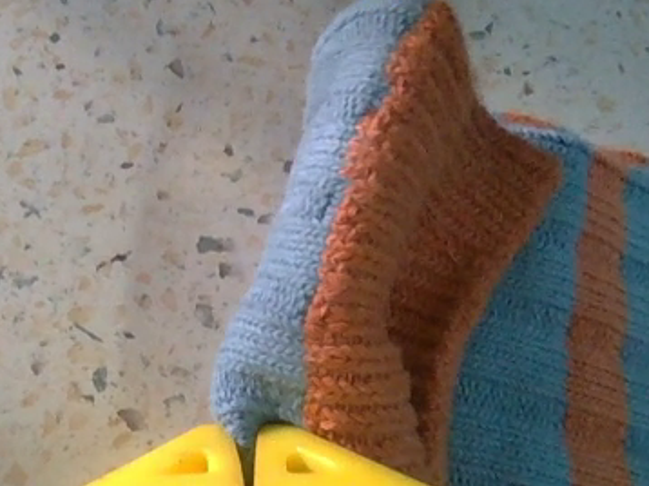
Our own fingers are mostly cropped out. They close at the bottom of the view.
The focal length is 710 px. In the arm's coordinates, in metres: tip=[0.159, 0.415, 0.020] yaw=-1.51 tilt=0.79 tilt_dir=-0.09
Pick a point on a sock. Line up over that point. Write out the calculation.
Sock: at (555, 327)
Where the gripper would land: (239, 463)
Gap right in the picture ≈ 0.046 m
Gap up in the picture ≈ 0.019 m
Picture right, in the arm's axes = (cos(yaw), sin(yaw)) = (cos(-1.51), sin(-1.51)) = (0.061, -0.998)
Picture up, in the arm's axes = (-sin(yaw), cos(yaw)) = (0.998, 0.061)
Move = gap right · picture right + gap up · picture up = 0.046 · (0.061, -0.998) + 0.019 · (0.998, 0.061) = (0.022, -0.045) m
Goal = tip + move = (0.159, 0.415) + (0.022, -0.045) = (0.181, 0.370) m
Distance to move = √(0.022² + (-0.045)²) = 0.050 m
Lined up to begin with (within 0.02 m)? 0.050 ≥ 0.02, so no
